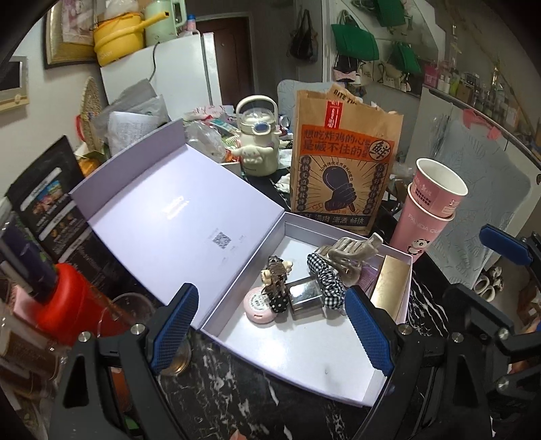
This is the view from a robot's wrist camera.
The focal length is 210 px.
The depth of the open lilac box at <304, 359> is 22.9 centimetres.
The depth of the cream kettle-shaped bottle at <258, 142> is 42.8 centimetres.
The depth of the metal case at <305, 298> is 25.4 centimetres.
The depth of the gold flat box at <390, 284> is 24.1 centimetres.
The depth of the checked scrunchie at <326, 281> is 25.3 centimetres.
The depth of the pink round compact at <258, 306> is 26.1 centimetres.
